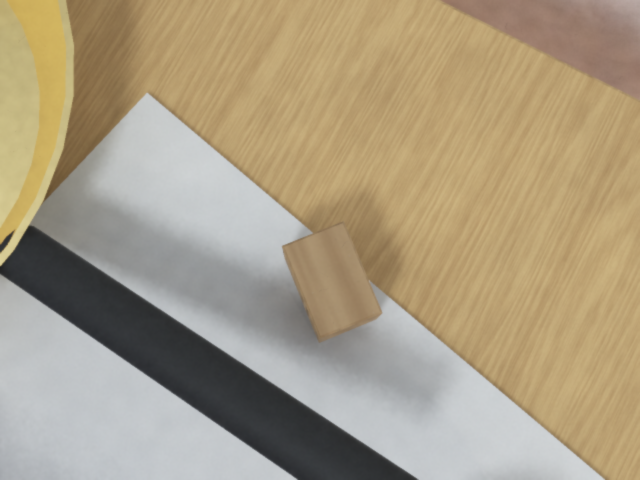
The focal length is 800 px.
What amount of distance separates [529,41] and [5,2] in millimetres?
384

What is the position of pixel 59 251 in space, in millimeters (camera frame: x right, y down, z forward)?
(-97, 4, 296)

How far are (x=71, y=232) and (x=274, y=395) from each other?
0.126 metres

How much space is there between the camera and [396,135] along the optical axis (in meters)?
0.350

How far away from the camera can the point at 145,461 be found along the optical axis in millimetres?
322

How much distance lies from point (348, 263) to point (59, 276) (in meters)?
0.106

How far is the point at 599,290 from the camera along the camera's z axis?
33.8 cm

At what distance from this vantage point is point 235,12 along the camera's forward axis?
35.9cm

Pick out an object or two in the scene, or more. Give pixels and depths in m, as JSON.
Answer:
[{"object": "block", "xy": [331, 281], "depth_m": 0.302}]

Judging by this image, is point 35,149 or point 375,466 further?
point 35,149

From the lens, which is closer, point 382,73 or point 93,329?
point 93,329

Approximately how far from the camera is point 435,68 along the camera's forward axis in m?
0.355

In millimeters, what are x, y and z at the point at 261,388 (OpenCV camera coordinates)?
(-20, 50, 270)

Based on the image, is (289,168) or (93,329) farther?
(289,168)

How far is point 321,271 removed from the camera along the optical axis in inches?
11.91

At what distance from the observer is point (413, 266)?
34.0 cm

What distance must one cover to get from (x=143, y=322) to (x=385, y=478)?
99 mm

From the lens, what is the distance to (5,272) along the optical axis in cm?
29.7
